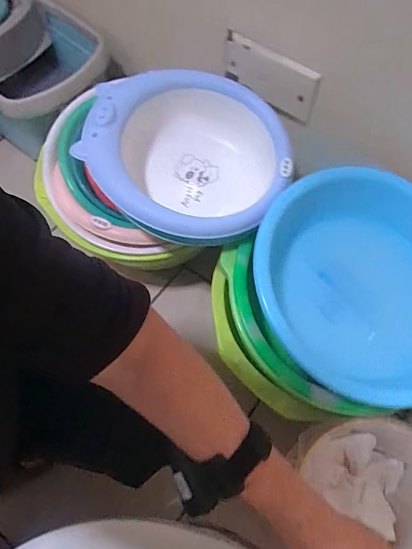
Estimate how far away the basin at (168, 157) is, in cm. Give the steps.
Edges: (69, 153), (292, 153)
Physical size ≈ 36.0 cm
Apparent size = 292 - 69 = 223 px
Focal length ≈ 400 px
Depth = focal length · physical size / apparent size = 400 · 36.0 / 223 = 64.6 cm
